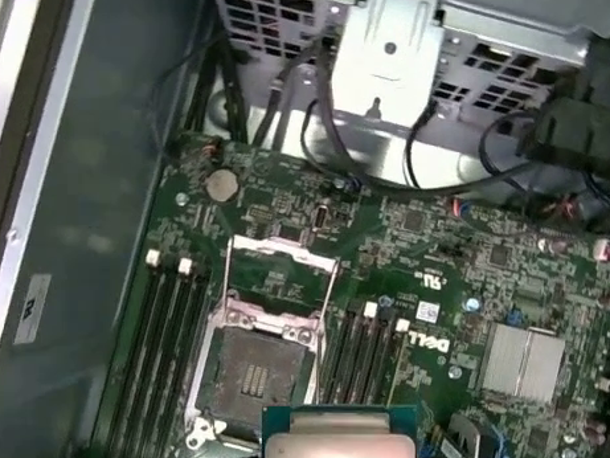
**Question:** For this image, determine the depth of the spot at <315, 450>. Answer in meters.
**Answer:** Its depth is about 0.142 meters.

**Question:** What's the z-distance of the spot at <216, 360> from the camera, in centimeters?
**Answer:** It's 32.5 centimeters away.

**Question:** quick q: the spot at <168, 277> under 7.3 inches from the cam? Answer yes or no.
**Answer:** No

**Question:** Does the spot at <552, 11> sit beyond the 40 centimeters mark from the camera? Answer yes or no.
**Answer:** No

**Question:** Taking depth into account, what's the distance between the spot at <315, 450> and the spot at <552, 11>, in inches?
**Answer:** roughly 9.4 inches

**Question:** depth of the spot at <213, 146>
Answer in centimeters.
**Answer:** Its depth is about 32.5 centimeters.

